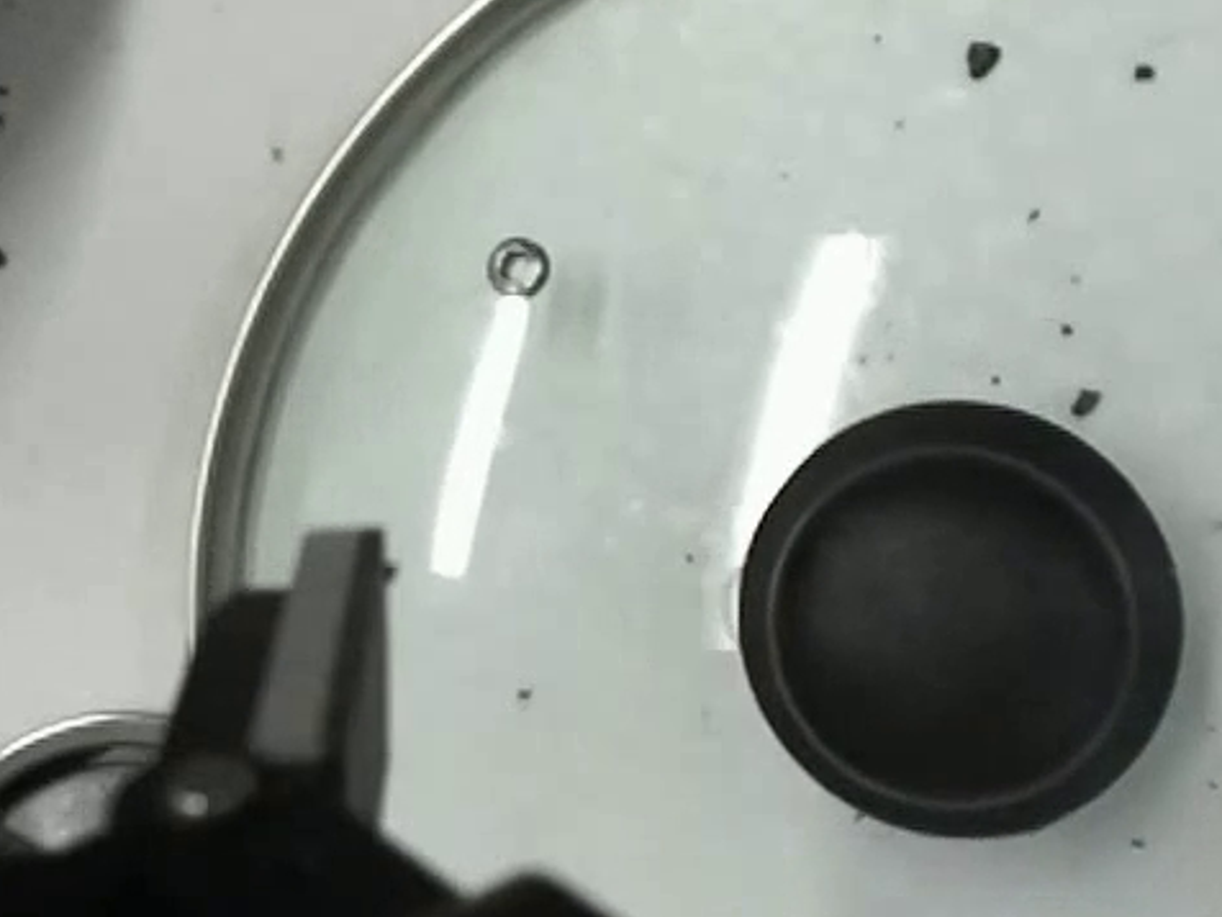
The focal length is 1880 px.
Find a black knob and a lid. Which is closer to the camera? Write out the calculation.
Black knob: pixel (963, 622), depth ≈ 24.0 cm
Lid: pixel (1020, 245), depth ≈ 29.4 cm
Compare the depths: 24.0 < 29.4
Closer: black knob
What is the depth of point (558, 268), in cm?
31.3
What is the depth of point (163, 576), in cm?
33.0
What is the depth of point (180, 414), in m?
0.33
